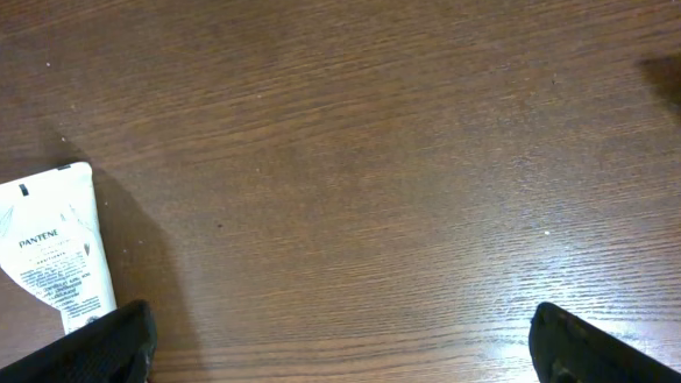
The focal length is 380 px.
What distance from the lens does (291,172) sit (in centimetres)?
24.3

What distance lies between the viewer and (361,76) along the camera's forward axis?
226mm

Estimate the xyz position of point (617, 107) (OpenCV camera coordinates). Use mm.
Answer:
(159, -48, 214)

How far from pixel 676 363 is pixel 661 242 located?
0.271ft

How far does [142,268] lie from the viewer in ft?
0.887

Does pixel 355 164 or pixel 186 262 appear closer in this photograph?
pixel 355 164

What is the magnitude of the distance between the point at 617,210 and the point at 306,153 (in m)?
0.192

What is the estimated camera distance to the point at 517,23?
8.30 inches

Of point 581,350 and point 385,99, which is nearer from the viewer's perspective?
point 581,350

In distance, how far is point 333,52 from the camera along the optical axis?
0.225 m

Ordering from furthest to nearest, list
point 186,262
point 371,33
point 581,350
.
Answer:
point 186,262 > point 371,33 > point 581,350

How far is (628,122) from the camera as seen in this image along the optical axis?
215 mm

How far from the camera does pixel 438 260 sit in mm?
245

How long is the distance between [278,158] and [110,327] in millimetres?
171

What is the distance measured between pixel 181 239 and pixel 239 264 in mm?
44

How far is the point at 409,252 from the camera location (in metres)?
0.246

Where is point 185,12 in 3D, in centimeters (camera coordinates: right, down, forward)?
(-9.6, -11.1, 23.0)

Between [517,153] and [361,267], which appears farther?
[361,267]

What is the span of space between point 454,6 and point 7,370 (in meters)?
0.235

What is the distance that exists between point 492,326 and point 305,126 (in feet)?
0.588

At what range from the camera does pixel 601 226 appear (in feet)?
0.751

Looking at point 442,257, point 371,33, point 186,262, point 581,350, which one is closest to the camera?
point 581,350

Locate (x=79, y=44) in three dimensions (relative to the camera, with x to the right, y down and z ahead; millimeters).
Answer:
(-170, -95, 241)
